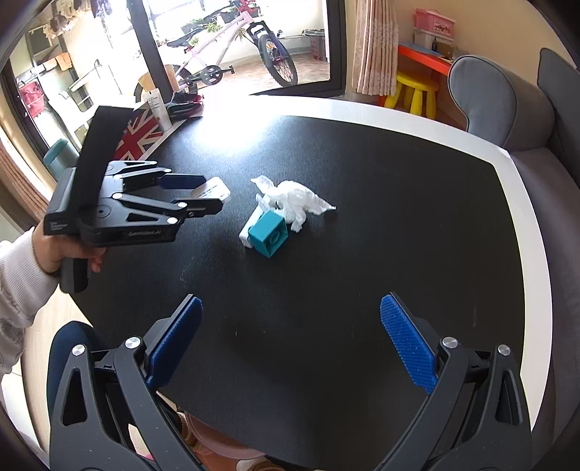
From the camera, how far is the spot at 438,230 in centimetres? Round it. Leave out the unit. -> 21
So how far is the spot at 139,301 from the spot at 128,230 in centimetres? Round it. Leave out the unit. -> 12
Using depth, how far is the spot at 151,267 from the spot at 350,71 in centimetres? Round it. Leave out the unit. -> 149
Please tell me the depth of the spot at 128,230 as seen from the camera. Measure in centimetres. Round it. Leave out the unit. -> 13
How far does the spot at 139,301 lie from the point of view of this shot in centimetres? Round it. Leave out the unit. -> 20
